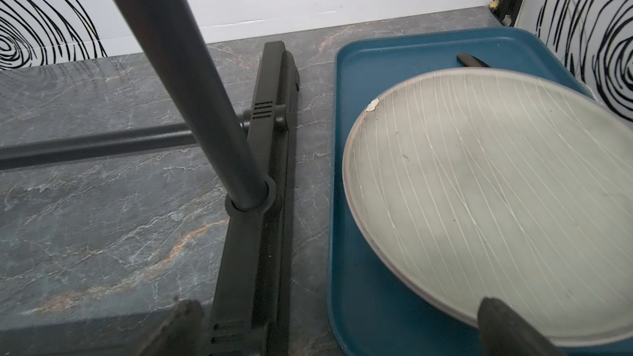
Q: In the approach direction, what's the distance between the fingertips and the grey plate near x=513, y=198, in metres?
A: 0.100m
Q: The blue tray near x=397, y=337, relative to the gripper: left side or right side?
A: right
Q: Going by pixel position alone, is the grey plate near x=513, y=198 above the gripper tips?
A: yes
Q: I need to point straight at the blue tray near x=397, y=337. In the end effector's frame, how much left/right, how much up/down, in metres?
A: 0.029m right, 0.063m down
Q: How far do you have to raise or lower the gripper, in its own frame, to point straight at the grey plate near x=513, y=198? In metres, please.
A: 0.027m down
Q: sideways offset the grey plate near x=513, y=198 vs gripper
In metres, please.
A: 0.117m right
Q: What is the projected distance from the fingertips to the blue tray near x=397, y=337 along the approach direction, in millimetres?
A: 33mm
